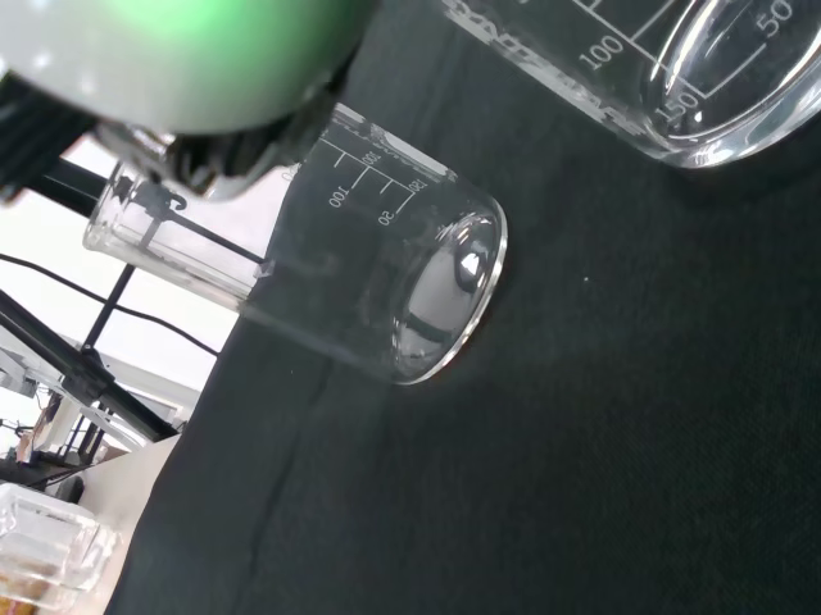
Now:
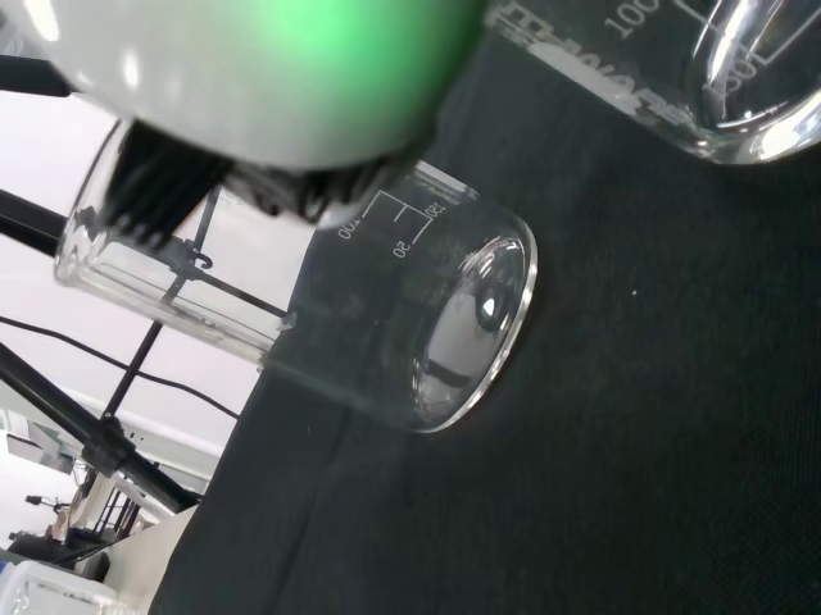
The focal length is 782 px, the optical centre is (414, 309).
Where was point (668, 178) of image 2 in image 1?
[624, 178]
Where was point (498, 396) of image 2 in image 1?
[469, 357]
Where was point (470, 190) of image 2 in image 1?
[450, 173]
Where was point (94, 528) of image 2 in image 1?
[57, 452]
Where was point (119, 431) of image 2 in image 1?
[99, 362]
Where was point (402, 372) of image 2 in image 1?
[382, 328]
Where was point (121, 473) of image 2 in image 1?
[97, 402]
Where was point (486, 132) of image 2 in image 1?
[468, 105]
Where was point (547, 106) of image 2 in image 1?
[524, 90]
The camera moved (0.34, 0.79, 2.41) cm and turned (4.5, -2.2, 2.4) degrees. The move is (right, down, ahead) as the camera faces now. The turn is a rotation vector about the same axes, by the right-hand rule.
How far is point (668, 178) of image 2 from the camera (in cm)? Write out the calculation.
In image 1: (624, 178)
Lens distortion: small
Corrected for the turn = (624, 178) rotated by (-4.5, 2.2, -2.4) degrees = (650, 230)
Shift in y = 230 - 178 = 52 px
Pixels from centre = 230 - 309 = -79 px
Depth = (focal length × move down - pixels from centre × move ahead) / shift = (782 × 0.79 - (-79) × 2.41) / 52 = (617.78 - (-190.39)) / 52 = 808.17 / 52 = 15.5 cm
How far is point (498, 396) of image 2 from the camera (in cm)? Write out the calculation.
In image 1: (469, 357)
Lens distortion: small
Corrected for the turn = (469, 357) rotated by (-4.5, 2.2, -2.4) degrees = (503, 416)
Shift in y = 416 - 396 = 20 px
Pixels from centre = 416 - 309 = 107 px
Depth = (focal length × move down - pixels from centre × move ahead) / shift = (782 × 0.79 - 107 × 2.41) / 20 = (617.78 - 257.87) / 20 = 359.91 / 20 = 18.0 cm
